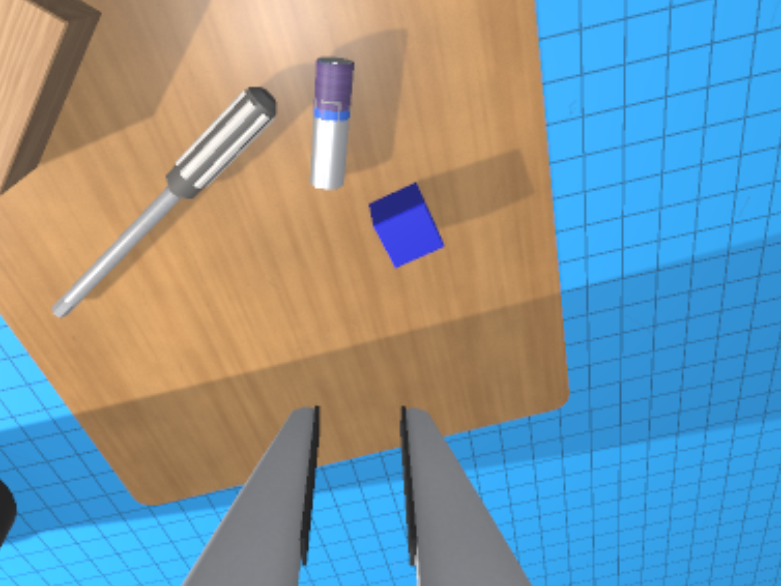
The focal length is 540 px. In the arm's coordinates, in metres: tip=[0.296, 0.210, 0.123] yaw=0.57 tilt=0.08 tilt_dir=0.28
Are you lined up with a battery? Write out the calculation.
Battery: at (330, 121)
Where the gripper would land: (337, 162)
Gap right in the picture ≈ -0.002 m
Gap up in the picture ≈ 0.017 m
Picture right, in the arm's axes = (cos(yaw), sin(yaw)) = (cos(0.57), sin(0.57)) = (0.842, 0.540)
Picture up, in the arm's axes = (-sin(yaw), cos(yaw)) = (-0.540, 0.842)
Move = gap right · picture right + gap up · picture up = -0.002 · (0.842, 0.540) + 0.017 · (-0.540, 0.842) = (-0.011, 0.013) m
Goal = tip + move = (0.296, 0.210) + (-0.011, 0.013) = (0.285, 0.223) m
Distance to move = √((-0.011)² + 0.013²) = 0.017 m
Lined up (within 0.02 m)? 0.017 < 0.02, so yes
